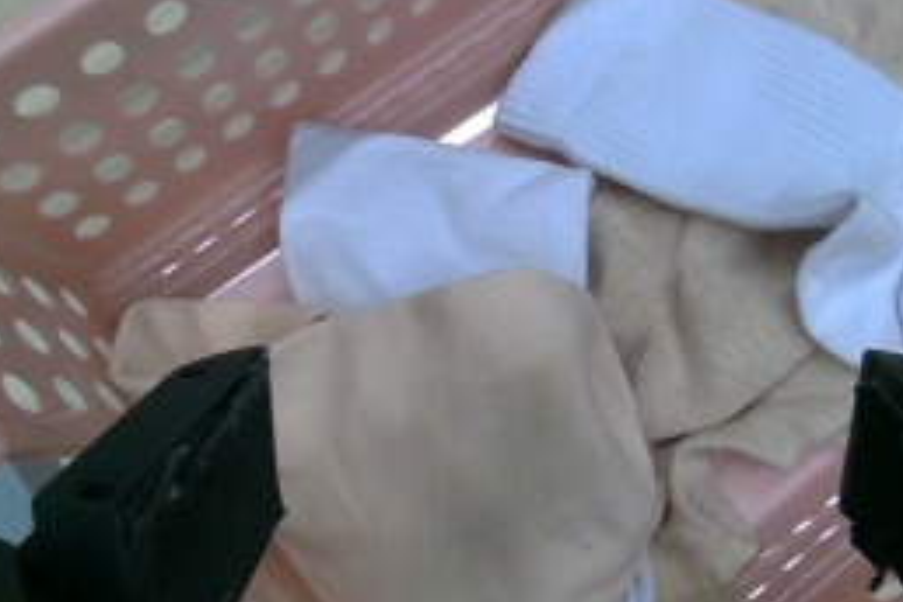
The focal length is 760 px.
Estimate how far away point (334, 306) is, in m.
0.197
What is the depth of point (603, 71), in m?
0.211
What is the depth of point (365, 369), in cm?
17.0
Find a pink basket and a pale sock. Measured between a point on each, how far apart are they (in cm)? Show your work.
Pink basket: pixel (54, 187), depth: about 17.0 cm
Pale sock: pixel (414, 215), depth: about 20.3 cm
Gap across the image: about 7.8 cm
Depth gap = 20.3 - 17.0 = 3.3 cm
Total distance = sqrt(gap across the image^2 + depth gap^2) = sqrt(7.8^2 + 3.3^2) = 8.5 cm
